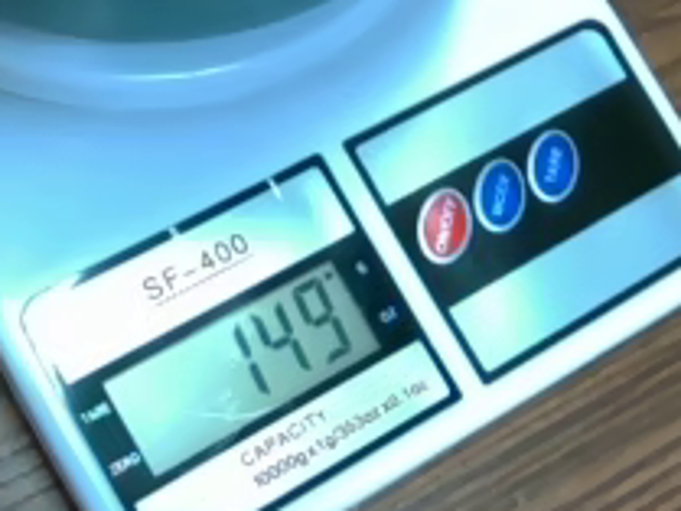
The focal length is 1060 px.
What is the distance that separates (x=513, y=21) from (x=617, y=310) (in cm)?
6.5

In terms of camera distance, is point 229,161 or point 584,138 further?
point 584,138

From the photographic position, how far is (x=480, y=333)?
215mm

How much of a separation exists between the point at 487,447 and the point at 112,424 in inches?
3.18

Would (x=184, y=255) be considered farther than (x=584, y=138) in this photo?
No

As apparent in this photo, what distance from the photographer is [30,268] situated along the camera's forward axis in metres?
0.19

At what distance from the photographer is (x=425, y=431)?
8.10 inches

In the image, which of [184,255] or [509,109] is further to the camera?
[509,109]

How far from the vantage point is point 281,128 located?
214mm

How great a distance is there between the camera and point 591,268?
8.94 inches

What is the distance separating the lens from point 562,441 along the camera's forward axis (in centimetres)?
22.9

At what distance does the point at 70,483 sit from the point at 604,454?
0.372 feet

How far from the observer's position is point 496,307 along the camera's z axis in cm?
21.8

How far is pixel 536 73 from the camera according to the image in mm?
236

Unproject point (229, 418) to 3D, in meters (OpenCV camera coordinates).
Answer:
(-0.021, 0.030, 0.194)

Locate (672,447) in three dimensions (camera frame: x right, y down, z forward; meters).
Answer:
(0.070, 0.042, 0.234)

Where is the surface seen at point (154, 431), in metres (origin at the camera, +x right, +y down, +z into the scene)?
(-0.034, 0.032, 0.189)

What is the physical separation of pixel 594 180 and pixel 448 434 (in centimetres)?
6.4

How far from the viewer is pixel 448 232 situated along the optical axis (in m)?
0.22

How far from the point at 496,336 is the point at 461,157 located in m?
0.04
